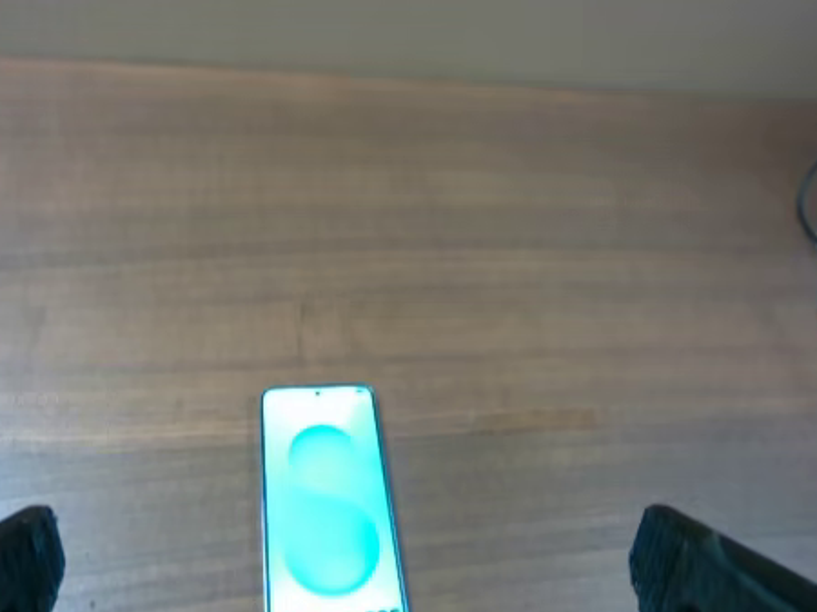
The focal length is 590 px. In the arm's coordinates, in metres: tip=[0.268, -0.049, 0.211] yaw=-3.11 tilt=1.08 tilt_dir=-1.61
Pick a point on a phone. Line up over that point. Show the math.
Phone: at (336, 591)
Spot straight below the gripper: below the image
Error right in the image: about 0.024 m
Error up in the image: about 0.036 m
Image right, in the arm's axes = (cos(yaw), sin(yaw)) = (cos(-3.11), sin(-3.11)) = (-1.000, -0.032)
Image up, in the arm's axes = (-sin(yaw), cos(yaw)) = (0.032, -1.000)
Move = error right * image right + error up * image up = 0.024 * (-1.000, -0.032) + 0.036 * (0.032, -1.000) = (-0.023, -0.037) m
Target = tip + move = (0.268, -0.049) + (-0.023, -0.037) = (0.245, -0.086) m
Length of the move = sqrt((-0.023)^2 + (-0.037)^2) = 0.044 m
Lined up to begin with (within 0.02 m)? 0.044 >= 0.02, so no
